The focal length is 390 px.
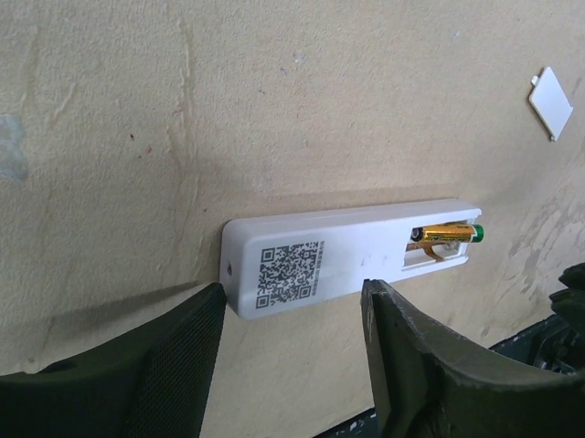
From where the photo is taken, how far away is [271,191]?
16.0cm

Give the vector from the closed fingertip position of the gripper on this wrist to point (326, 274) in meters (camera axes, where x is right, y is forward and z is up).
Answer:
(0.012, 0.015, 0.002)

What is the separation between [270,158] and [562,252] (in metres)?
0.36

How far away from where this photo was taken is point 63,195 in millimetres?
121

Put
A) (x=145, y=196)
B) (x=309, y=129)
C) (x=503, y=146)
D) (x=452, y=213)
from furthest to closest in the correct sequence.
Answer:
(x=503, y=146)
(x=452, y=213)
(x=309, y=129)
(x=145, y=196)

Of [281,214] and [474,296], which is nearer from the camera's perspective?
[281,214]

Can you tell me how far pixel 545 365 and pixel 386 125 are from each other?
1.427ft

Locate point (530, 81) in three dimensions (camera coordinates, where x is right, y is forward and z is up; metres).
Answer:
(0.148, 0.233, 0.086)

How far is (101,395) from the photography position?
0.06 metres

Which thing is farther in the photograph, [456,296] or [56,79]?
[456,296]

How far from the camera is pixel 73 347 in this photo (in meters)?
0.14

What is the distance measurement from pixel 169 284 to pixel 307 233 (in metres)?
0.06

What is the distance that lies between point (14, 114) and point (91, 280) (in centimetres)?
5.6

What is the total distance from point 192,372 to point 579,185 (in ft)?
1.22

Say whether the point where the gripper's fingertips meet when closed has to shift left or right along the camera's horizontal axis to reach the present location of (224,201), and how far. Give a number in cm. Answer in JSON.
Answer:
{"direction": "left", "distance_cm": 2.8}

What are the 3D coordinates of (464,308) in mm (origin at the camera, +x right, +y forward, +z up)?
(134, 295, -70)

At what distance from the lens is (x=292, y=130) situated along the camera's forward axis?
15.6 centimetres

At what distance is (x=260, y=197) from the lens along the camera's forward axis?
0.16 meters

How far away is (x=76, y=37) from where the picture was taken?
0.359 ft

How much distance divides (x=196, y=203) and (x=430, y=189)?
5.30 inches

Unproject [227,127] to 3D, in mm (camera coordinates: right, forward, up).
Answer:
(-23, 141, 32)

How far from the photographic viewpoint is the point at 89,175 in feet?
0.40

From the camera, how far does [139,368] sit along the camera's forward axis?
7.6 cm

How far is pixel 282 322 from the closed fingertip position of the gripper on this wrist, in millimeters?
51

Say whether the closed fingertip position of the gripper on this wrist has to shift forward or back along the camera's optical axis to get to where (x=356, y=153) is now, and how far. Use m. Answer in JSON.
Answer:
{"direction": "forward", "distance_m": 0.029}

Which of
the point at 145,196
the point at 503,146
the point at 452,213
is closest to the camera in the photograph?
the point at 145,196

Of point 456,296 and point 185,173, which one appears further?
point 456,296
